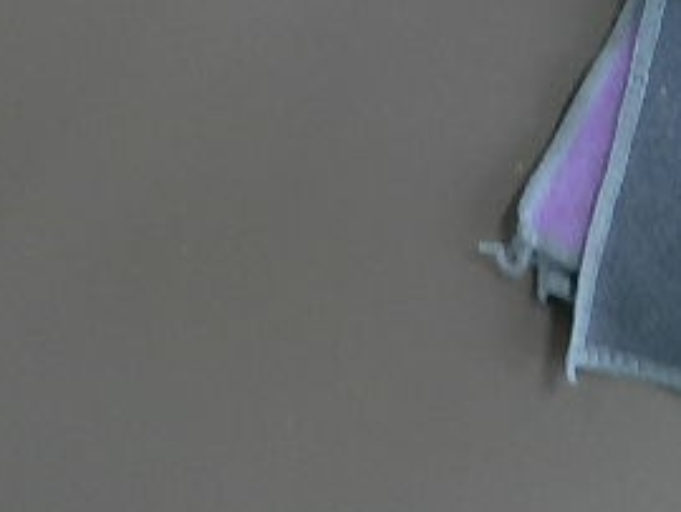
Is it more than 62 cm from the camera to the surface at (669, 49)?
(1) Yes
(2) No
(2)

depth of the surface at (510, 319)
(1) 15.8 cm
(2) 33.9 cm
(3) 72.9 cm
(2)

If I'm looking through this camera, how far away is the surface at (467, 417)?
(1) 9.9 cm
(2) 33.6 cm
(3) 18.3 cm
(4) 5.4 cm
(2)

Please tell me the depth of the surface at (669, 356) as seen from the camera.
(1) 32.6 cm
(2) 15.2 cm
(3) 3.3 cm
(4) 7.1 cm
(1)

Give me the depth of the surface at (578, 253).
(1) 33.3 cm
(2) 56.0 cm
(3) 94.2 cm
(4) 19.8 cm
(1)

